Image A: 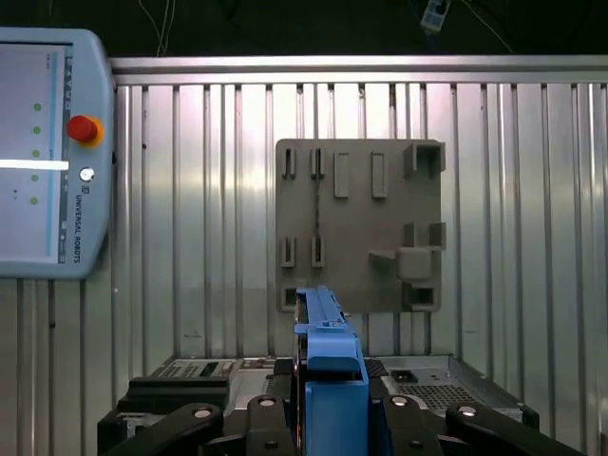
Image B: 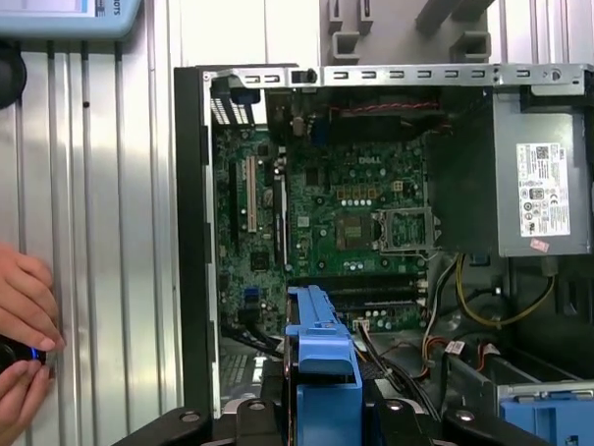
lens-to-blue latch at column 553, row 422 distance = 31 centimetres
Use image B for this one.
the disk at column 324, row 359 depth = 13 centimetres
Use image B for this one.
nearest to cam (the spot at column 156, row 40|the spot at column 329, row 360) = The spot at column 329, row 360
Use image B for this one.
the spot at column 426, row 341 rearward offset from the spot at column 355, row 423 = 32 centimetres
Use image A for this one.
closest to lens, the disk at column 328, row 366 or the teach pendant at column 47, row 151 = The disk
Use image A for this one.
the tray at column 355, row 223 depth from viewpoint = 47 centimetres
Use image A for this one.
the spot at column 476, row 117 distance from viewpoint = 49 centimetres
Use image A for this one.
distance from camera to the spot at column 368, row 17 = 133 centimetres
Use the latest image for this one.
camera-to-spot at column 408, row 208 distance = 46 centimetres
